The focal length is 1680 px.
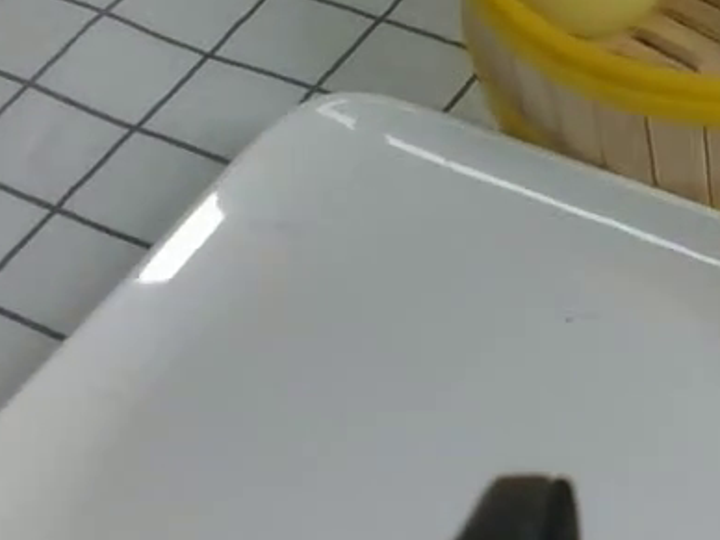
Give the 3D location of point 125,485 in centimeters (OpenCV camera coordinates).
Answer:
(-6.6, 6.2, 51.0)

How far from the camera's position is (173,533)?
495 millimetres

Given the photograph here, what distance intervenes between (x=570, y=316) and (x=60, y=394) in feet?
0.499

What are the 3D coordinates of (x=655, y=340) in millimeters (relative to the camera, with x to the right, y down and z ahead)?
(86, 21, 492)

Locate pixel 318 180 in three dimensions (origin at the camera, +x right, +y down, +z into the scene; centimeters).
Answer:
(-1.4, -2.9, 56.2)

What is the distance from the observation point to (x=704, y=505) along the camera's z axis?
1.489 ft

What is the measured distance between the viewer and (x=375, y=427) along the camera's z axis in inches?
19.70

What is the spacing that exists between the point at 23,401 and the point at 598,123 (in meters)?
0.187

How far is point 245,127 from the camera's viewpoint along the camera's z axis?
60.5cm

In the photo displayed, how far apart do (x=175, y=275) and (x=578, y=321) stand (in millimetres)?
129

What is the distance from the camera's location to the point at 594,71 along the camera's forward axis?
1.611 ft

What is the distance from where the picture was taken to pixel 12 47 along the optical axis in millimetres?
667

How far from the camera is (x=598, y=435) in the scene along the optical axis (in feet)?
1.569

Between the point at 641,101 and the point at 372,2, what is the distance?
0.575ft

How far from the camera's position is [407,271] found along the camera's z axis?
535mm

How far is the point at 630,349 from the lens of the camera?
0.493m

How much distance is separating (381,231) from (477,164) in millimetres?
38
